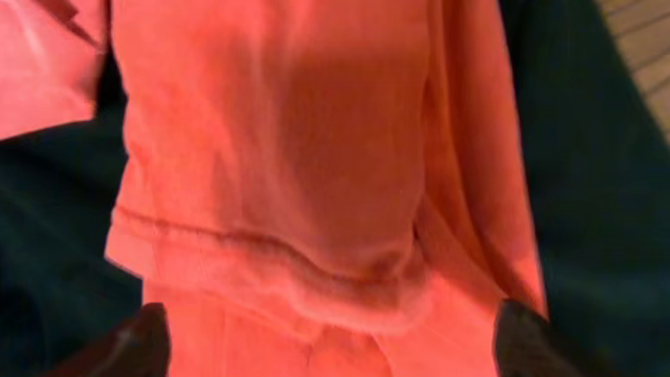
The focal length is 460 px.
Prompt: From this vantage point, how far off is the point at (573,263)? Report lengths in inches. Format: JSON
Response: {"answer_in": 6.3}

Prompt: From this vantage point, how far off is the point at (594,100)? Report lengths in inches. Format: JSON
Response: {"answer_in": 6.5}

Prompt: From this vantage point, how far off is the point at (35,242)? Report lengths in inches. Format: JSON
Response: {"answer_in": 6.4}

